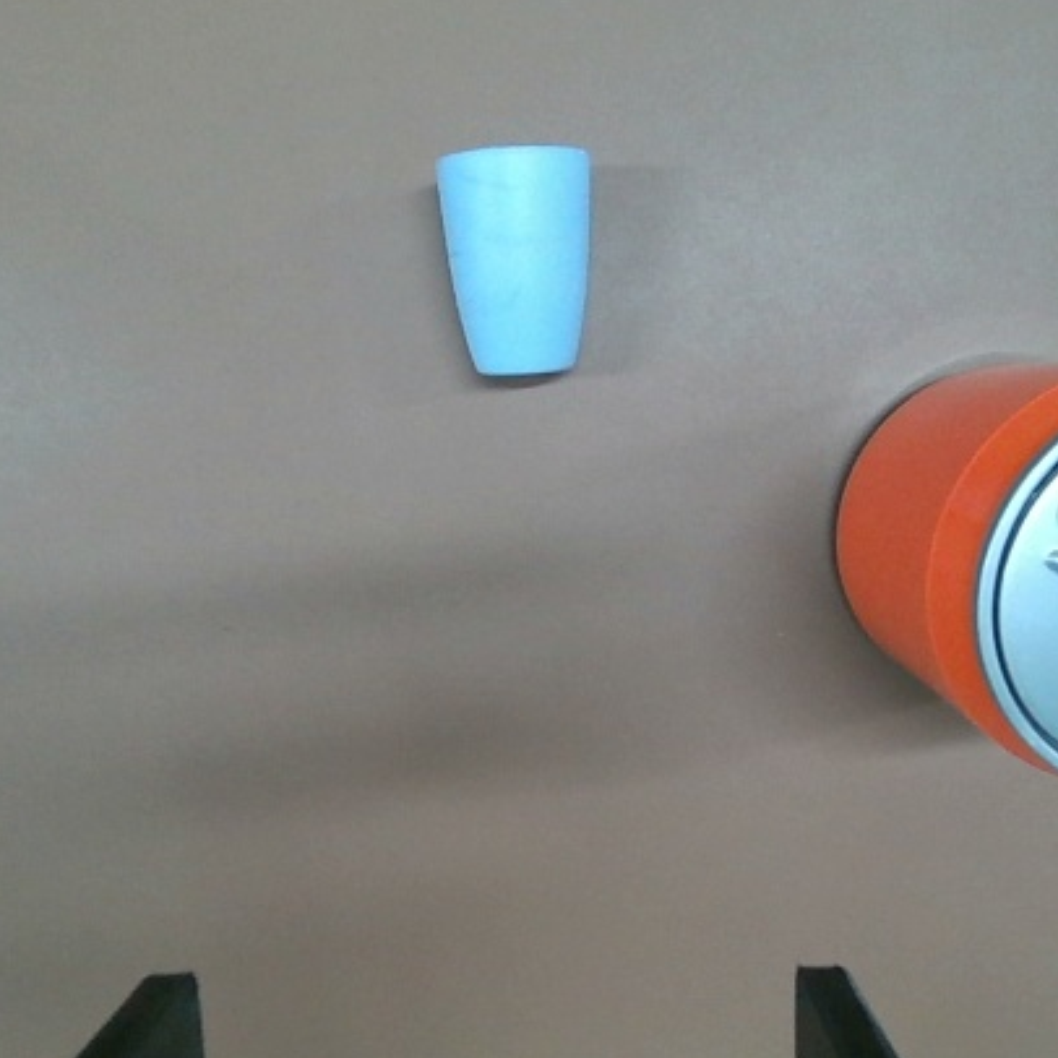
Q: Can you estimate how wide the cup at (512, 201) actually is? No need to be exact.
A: approximately 0.07 m
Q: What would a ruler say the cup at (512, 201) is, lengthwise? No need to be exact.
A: approximately 0.11 m
